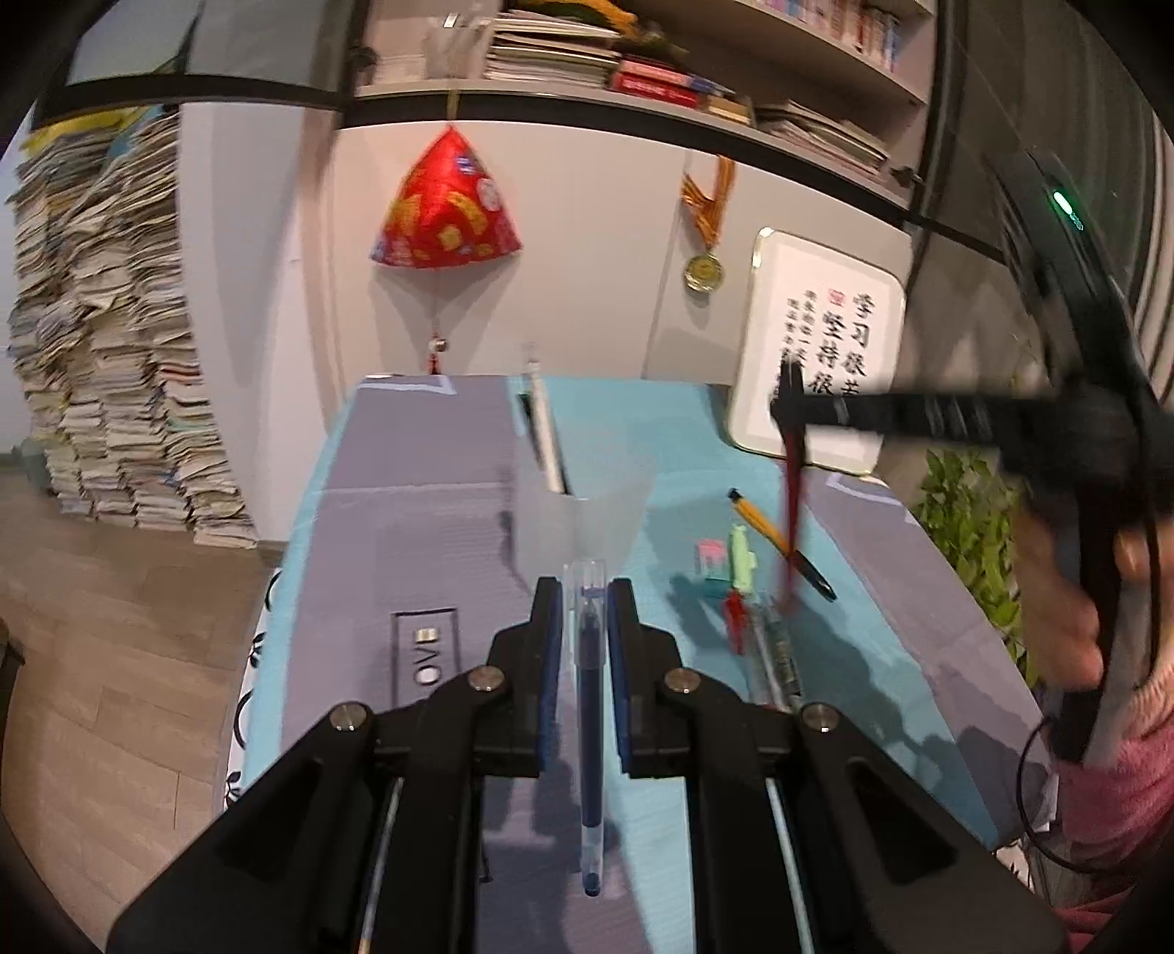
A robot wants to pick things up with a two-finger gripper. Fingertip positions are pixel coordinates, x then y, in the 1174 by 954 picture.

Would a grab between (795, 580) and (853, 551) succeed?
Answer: No

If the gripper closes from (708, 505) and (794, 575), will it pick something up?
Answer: No

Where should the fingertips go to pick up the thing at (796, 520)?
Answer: [[765, 533], [849, 500]]

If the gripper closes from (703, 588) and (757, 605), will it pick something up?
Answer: No

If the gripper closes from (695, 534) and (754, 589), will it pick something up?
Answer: No

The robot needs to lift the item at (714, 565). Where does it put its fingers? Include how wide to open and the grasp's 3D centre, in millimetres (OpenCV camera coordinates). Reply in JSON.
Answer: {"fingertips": [[684, 557], [763, 572]], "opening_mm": 64, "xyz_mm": [99, 63, 317]}

